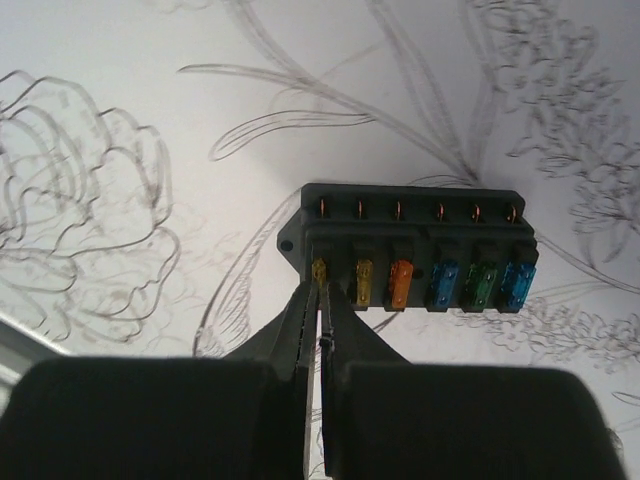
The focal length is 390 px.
<question>From the tips of the fingers, how far forward along the approach axis is the fuse box at (403, 247)? Tell me briefly.</question>
<answer>10 mm.</answer>
<question>The flower-printed table cover at (167, 125): still ahead of the fingertips after they advance 20 mm in the direction they face?</question>
<answer>yes</answer>
<question>Left/right offset of the thin yellow fuse at (365, 265) with respect to the end effector? Answer in a sentence.</question>
<answer>It comes to 21 mm right.</answer>
